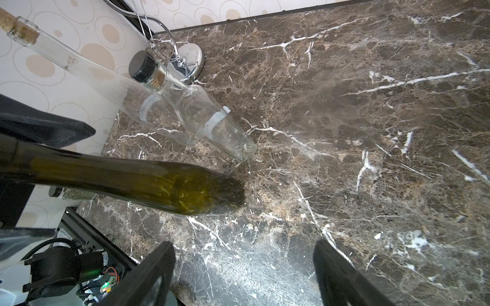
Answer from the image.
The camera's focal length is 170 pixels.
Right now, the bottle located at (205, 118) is 7.0 in from the gripper tips.
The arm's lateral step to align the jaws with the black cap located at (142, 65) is 3.9 in to the left.
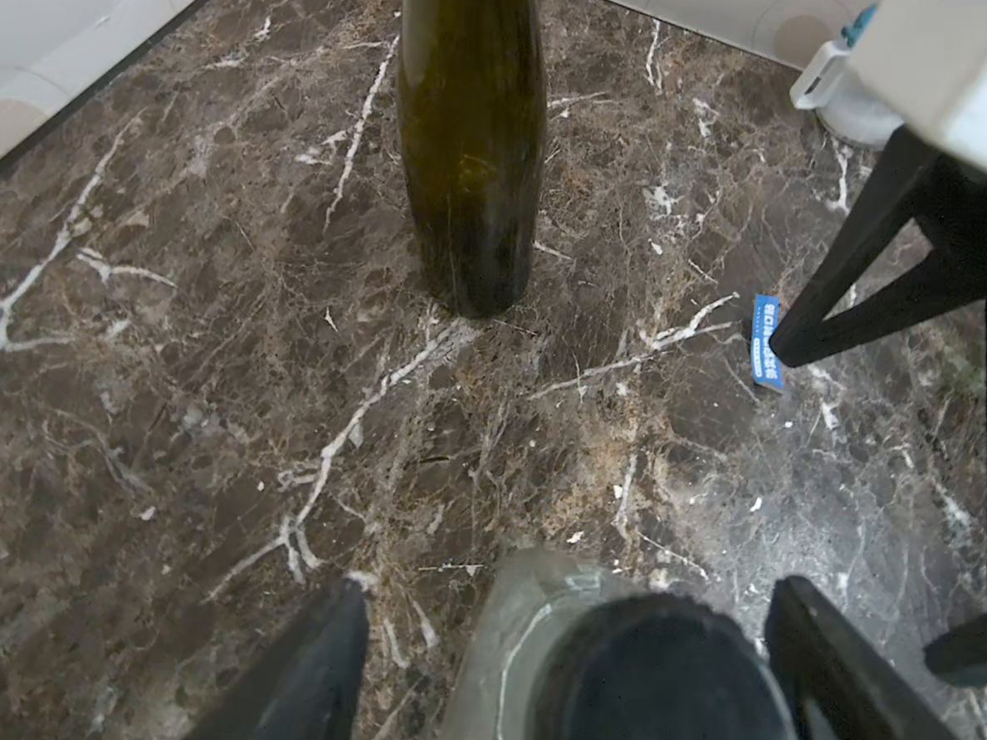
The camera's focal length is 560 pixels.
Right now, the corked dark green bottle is 7.6 in from the gripper tips.
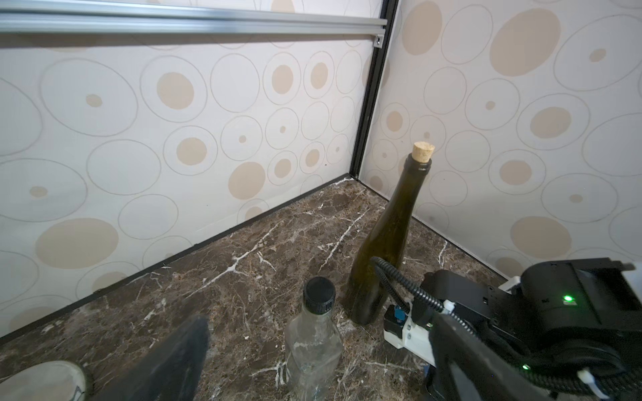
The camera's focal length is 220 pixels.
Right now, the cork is 8.6 in from the gripper tips.
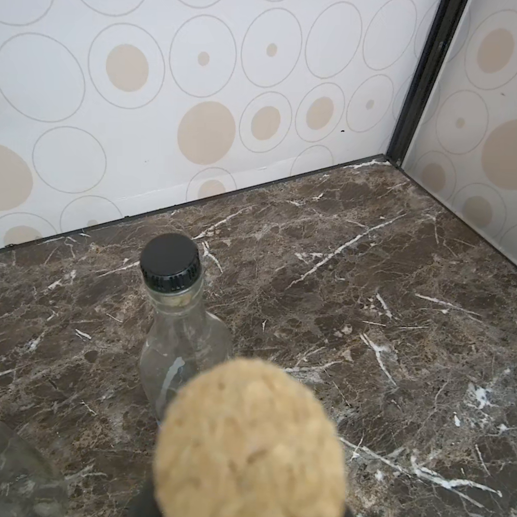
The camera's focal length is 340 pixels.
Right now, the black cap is 3.7 in from the gripper tips.
